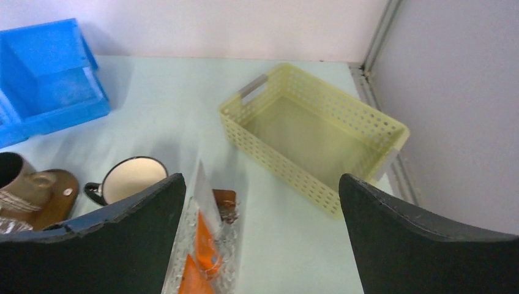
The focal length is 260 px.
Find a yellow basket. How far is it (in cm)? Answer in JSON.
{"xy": [312, 134], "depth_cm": 55.0}
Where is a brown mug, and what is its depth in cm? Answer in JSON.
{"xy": [26, 185], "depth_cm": 35.4}
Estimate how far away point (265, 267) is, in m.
0.391
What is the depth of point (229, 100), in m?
0.489
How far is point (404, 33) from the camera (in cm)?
58.9
